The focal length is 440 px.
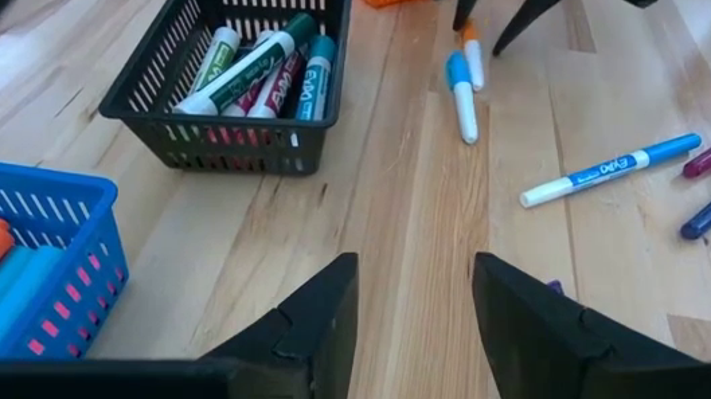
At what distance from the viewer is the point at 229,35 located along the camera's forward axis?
309 mm

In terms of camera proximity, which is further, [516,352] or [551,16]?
[551,16]

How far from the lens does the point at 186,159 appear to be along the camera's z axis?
0.241 meters

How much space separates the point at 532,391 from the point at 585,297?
15.8 cm

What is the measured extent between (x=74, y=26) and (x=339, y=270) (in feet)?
1.216

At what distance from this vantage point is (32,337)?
15.4 centimetres

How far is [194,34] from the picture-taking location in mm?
293

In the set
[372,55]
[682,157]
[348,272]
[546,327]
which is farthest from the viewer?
[372,55]

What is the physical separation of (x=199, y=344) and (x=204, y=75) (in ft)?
0.557

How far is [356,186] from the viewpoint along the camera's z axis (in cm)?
25.1

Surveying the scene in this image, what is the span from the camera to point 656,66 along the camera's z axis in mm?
328

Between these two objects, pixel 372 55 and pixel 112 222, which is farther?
pixel 372 55

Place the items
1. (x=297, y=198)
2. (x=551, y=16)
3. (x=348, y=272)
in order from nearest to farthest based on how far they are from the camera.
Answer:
(x=348, y=272) → (x=297, y=198) → (x=551, y=16)

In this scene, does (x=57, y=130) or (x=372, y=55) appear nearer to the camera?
(x=57, y=130)

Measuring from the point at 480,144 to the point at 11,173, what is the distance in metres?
0.238

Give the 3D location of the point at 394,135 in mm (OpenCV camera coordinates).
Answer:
(25, -41, 278)

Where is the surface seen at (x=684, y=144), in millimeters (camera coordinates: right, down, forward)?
(207, -35, 260)

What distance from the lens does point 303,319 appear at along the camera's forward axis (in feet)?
0.233

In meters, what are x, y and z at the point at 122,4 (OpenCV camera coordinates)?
(-0.194, -0.163, 0.373)

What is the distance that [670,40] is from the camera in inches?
13.85

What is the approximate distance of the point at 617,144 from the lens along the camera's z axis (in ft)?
0.899

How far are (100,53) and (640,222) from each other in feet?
1.251

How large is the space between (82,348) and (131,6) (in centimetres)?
30.0
